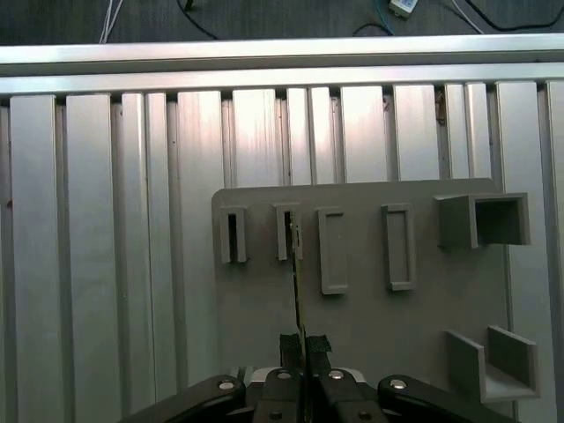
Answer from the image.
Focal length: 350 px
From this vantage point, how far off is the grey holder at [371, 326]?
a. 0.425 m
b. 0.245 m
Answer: b
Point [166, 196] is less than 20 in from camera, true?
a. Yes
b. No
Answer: a
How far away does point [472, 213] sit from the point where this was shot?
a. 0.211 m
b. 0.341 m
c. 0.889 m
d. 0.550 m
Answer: a
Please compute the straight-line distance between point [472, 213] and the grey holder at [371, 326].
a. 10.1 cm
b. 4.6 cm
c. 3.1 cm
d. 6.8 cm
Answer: a
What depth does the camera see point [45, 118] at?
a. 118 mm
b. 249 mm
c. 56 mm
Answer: b
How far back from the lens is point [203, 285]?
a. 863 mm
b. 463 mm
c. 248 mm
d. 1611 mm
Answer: c
